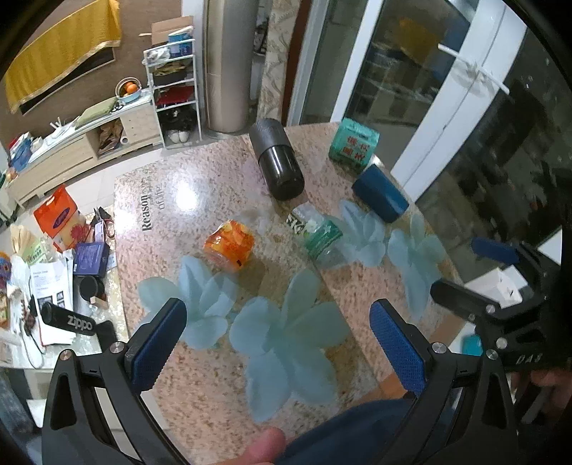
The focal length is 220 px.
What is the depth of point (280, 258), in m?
0.36
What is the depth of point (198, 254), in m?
0.34
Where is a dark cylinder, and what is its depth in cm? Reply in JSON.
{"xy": [281, 170], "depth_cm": 37.1}
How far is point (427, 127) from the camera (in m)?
0.61
